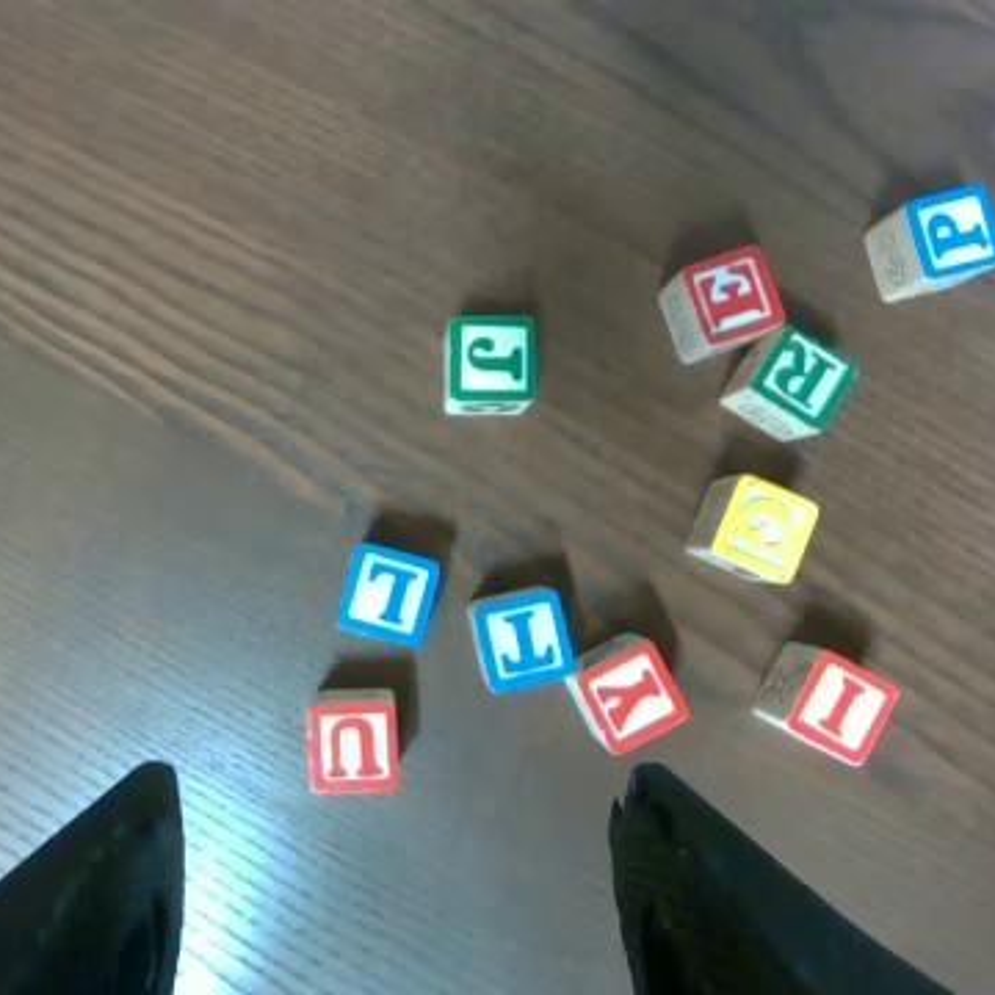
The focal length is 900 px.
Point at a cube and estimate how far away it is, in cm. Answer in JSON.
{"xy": [932, 244], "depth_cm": 31.6}
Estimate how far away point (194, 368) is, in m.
0.344
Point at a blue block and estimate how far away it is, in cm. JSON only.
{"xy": [393, 579], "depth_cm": 30.9}
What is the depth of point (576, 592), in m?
0.339
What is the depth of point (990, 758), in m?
0.335
